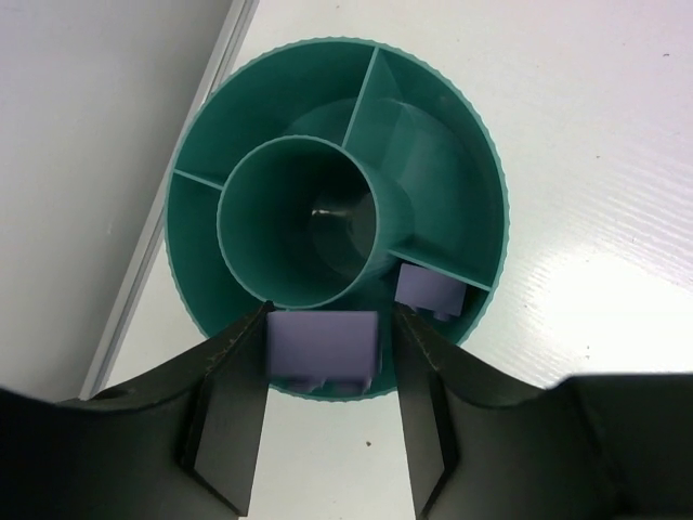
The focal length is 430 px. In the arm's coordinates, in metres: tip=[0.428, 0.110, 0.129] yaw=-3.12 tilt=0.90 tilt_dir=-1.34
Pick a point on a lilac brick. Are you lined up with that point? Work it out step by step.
Lilac brick: pixel (427, 289)
Spot straight below the gripper: (331, 313)
Offset right in the image ≈ 0.029 m
Offset up in the image ≈ 0.004 m
Image right, in the arm's axes = (cos(yaw), sin(yaw)) = (cos(-3.12), sin(-3.12)) = (-1.000, -0.022)
Image up, in the arm's axes = (-sin(yaw), cos(yaw)) = (0.022, -1.000)
Move = offset right × image right + offset up × image up = 0.029 × (-1.000, -0.022) + 0.004 × (0.022, -1.000) = (-0.029, -0.005) m
Target = tip + move = (0.428, 0.110) + (-0.029, -0.005) = (0.399, 0.105) m
Distance to move = √((-0.029)² + (-0.005)²) = 0.029 m
Lined up (within 0.02 m)? 0.029 ≥ 0.02, so no
